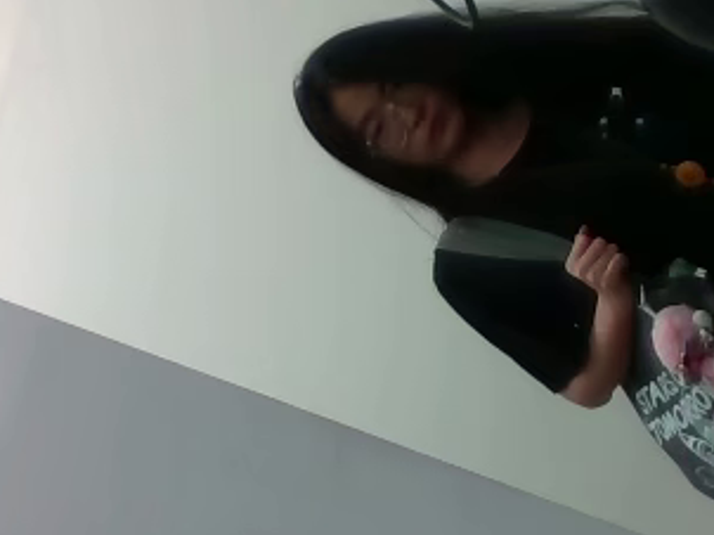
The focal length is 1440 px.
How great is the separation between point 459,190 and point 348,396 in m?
0.714

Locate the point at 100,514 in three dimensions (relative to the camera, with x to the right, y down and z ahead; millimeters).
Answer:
(-155, 150, 866)

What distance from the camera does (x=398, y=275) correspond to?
2.544 m

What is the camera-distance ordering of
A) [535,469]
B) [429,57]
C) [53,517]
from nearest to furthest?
[53,517] → [429,57] → [535,469]

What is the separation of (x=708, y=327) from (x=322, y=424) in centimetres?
115.2

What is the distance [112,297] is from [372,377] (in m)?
0.530

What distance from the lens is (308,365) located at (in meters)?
2.577

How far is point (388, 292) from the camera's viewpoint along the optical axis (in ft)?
8.355

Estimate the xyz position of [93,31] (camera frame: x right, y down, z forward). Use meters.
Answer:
(-0.502, -0.448, 2.759)

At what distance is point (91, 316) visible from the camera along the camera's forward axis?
2.696 meters

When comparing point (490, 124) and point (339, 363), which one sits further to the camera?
point (339, 363)

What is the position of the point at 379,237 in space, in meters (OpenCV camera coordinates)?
(0.040, -0.053, 2.560)

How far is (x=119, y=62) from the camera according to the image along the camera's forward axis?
273.2cm

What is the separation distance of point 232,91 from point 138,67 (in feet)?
0.652

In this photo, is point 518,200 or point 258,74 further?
point 258,74

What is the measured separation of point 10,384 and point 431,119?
106.8 cm

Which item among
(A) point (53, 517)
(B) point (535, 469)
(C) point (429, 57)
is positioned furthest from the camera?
(B) point (535, 469)

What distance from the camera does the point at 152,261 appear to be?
2669 mm

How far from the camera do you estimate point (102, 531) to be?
863 millimetres

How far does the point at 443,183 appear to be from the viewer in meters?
1.936

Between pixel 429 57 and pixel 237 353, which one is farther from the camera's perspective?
pixel 237 353

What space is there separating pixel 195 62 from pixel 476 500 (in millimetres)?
1971

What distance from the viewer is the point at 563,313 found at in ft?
6.563
